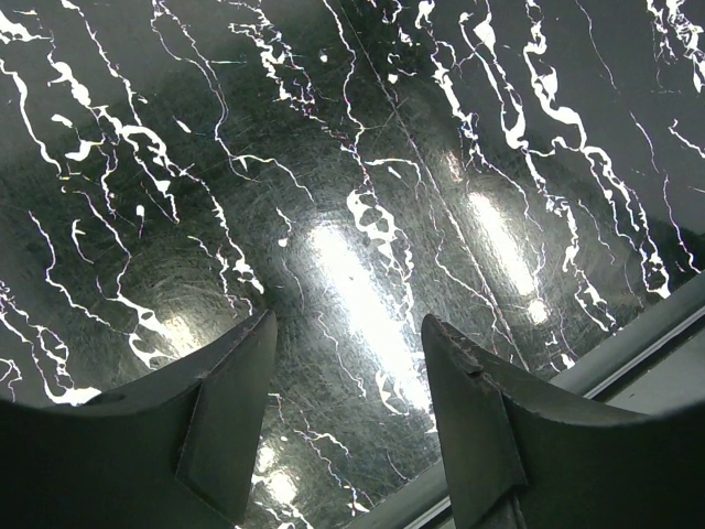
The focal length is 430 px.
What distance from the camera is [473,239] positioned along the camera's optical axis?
31.5cm

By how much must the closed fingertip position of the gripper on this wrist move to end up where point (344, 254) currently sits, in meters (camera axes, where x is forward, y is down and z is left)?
(0.146, -0.029, 0.005)

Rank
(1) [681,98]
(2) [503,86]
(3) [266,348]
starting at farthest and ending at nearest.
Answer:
(1) [681,98] → (2) [503,86] → (3) [266,348]

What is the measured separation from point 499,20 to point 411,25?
0.07 metres

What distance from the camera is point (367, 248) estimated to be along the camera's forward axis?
29.8 cm

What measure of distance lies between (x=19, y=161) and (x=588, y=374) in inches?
16.71

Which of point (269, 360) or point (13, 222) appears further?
point (13, 222)

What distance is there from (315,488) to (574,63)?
0.37m

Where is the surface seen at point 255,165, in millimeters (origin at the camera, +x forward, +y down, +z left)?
(280, -67, 65)

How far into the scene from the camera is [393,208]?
30.1 cm

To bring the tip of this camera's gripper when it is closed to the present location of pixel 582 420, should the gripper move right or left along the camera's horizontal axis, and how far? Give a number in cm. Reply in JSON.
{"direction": "right", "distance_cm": 3.4}

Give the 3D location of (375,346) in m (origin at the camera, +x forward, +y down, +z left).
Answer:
(0.302, 0.055, -0.015)

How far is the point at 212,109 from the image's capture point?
0.27 m

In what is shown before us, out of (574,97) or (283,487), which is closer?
(283,487)

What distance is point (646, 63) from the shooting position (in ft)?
1.11

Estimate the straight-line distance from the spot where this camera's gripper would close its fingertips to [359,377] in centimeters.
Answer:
16.2

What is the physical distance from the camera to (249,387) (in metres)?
0.11

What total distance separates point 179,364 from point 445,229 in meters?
0.24

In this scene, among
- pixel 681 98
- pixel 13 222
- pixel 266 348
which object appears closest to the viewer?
pixel 266 348

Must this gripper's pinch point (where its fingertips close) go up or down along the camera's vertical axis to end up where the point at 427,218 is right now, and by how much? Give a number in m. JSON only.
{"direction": "up", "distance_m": 0.055}

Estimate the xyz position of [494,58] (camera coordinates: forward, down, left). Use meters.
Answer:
(0.312, -0.154, -0.103)

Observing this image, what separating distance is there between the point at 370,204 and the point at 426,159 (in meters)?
0.05

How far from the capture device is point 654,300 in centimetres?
35.2

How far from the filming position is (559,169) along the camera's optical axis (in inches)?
12.88

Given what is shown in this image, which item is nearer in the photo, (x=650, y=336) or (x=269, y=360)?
(x=269, y=360)

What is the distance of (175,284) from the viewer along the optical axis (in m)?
0.27

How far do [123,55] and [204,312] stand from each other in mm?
166
